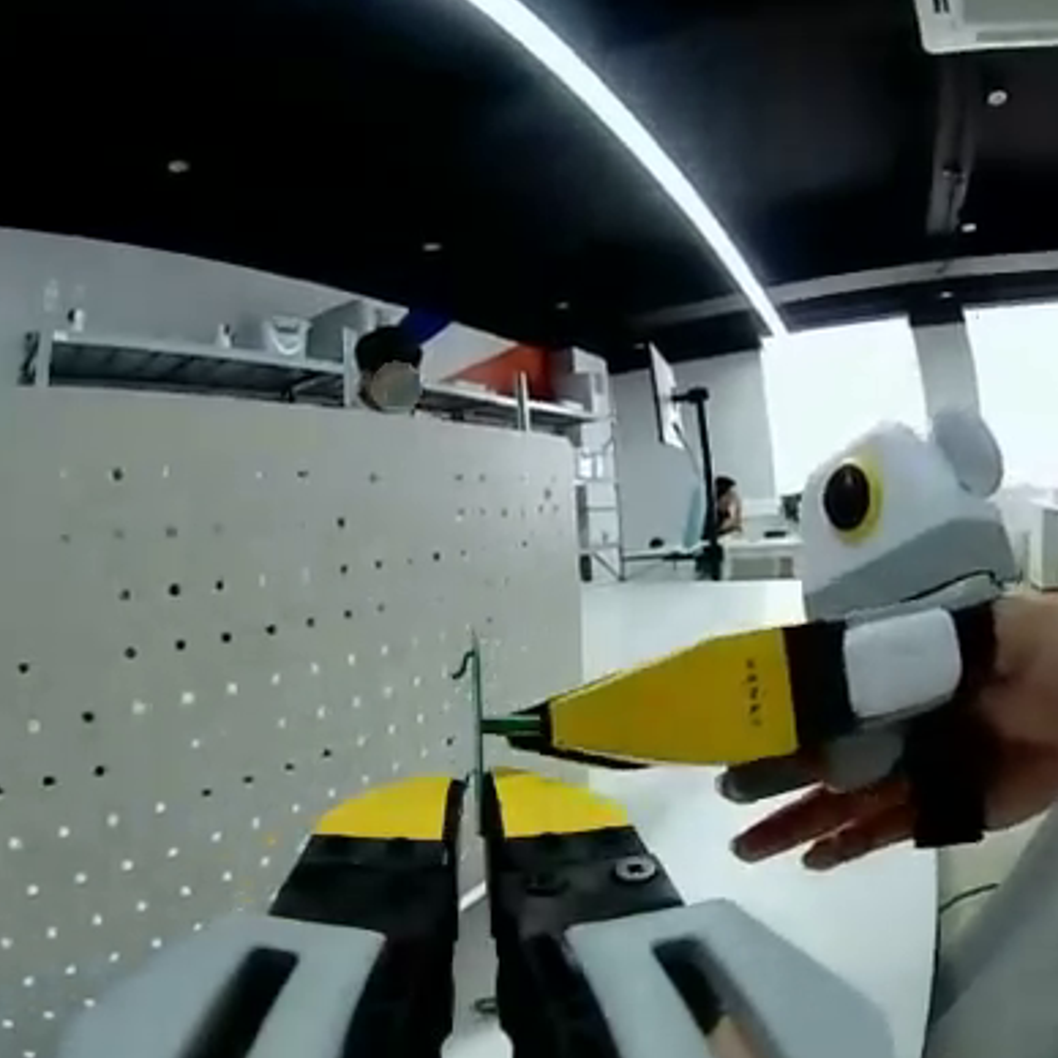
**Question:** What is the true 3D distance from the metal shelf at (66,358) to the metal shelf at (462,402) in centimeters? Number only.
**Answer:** 230.0

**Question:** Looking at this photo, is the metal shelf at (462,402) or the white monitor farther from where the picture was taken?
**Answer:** metal shelf

